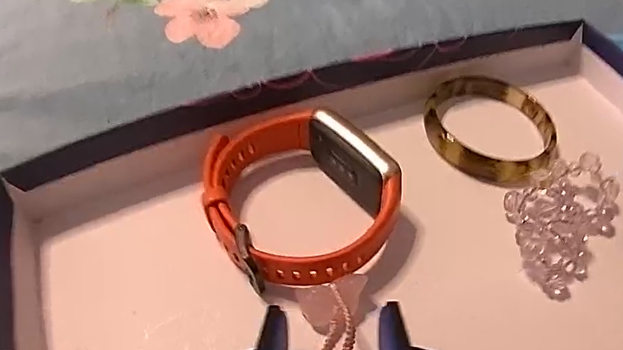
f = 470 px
### Toward which side of the frame must the orange watch be moved to get to the tray at 117,297? Say left or right.
left

### Taking the orange watch as the fixed target, in which direction, right or left, must the small pink flower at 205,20 travel within the frame?
right

### Does the orange watch come in wider than 9 cm? Answer yes or no.
no

### For reaching the orange watch, does the small pink flower go up or down in the picture?
down

